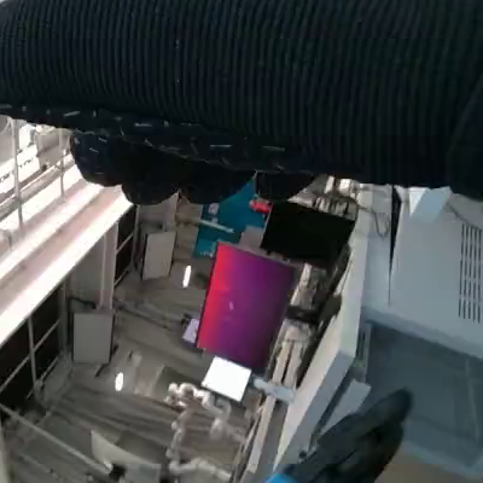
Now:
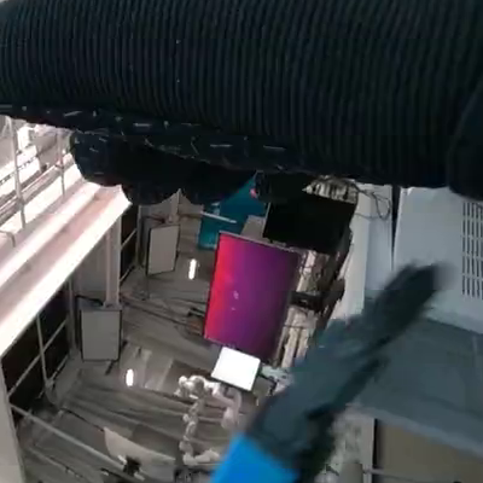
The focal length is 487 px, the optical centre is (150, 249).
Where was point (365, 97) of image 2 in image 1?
on the gripper
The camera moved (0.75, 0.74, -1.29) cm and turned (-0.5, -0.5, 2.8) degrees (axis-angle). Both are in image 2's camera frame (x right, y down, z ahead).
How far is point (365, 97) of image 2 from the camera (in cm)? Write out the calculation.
Same point in image 1: it moves with the camera, so can't triangulate
Depth by eye ≈ 5.5 cm
